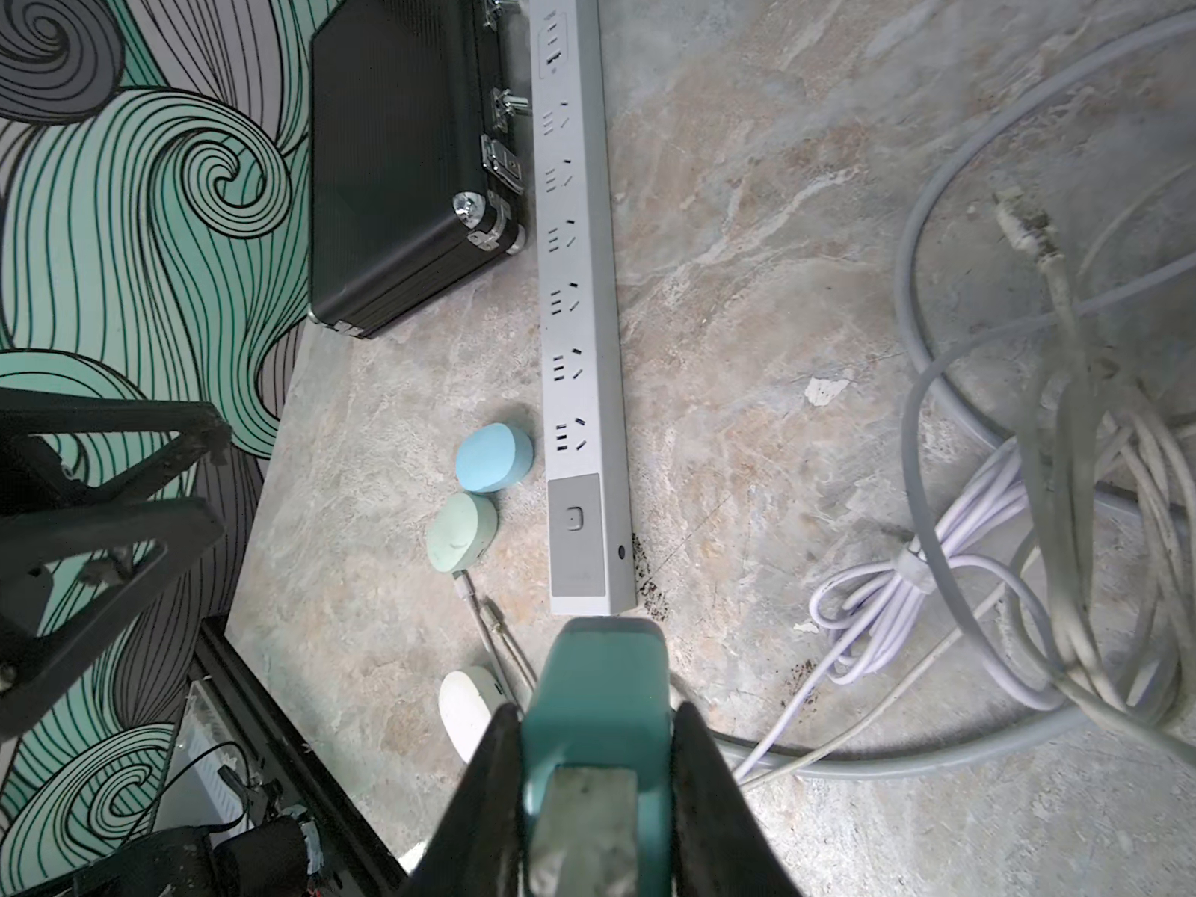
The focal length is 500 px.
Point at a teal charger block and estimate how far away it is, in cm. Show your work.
Pixel: (598, 717)
Endpoints: (523, 757), (669, 757)
Apparent size = 669 - 523 = 146 px
True size ~ 2.2 cm
Distance from the camera = focal length * true size / apparent size = 500 * 2.2 / 146 = 7.5 cm
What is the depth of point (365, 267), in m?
0.401
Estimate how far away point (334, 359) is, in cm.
52.7
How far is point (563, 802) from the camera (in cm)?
6.6
